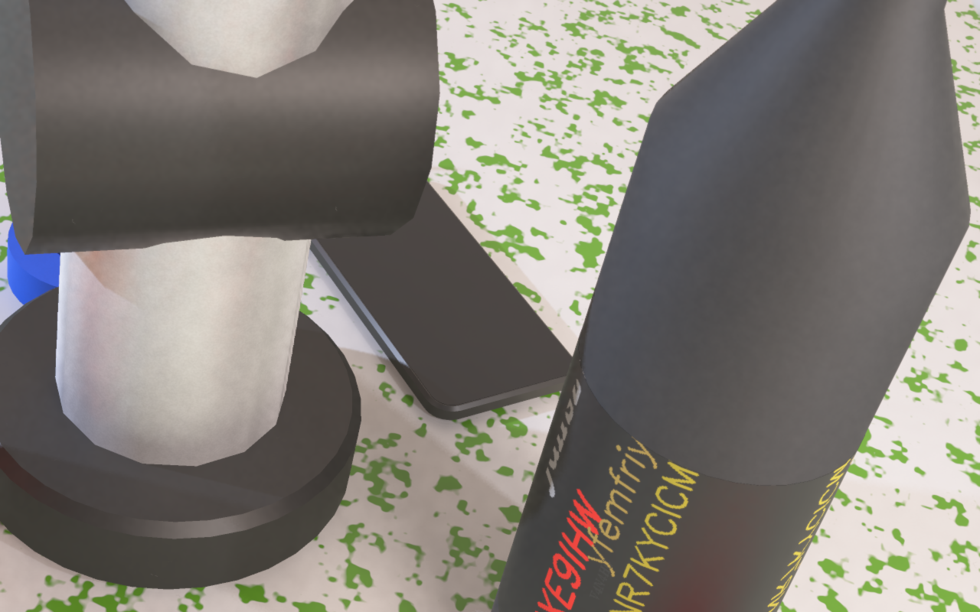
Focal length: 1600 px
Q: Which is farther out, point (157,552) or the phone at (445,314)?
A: the phone at (445,314)
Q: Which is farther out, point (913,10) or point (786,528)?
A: point (786,528)
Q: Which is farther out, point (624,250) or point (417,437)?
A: point (417,437)
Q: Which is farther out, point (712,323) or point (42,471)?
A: point (42,471)
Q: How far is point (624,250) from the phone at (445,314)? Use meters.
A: 0.272m
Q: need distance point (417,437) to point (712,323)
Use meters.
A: 0.258m
